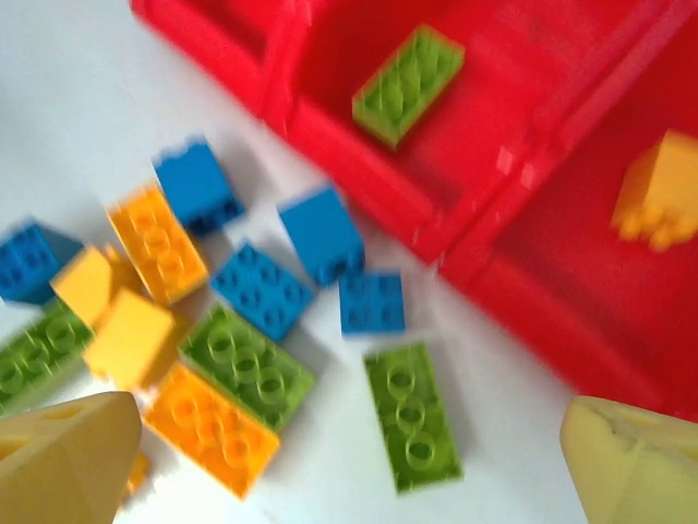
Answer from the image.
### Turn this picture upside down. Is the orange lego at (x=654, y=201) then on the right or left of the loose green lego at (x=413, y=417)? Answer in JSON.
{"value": "left"}

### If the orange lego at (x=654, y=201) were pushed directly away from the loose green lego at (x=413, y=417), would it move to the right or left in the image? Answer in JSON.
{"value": "right"}

